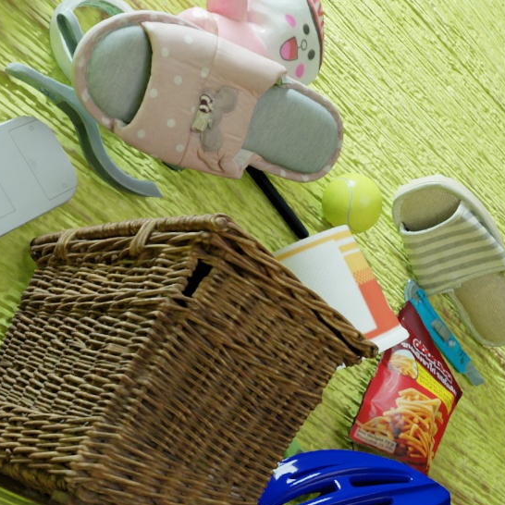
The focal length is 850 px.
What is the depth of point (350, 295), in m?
0.758
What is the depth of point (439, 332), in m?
1.031
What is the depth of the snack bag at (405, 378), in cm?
95.3
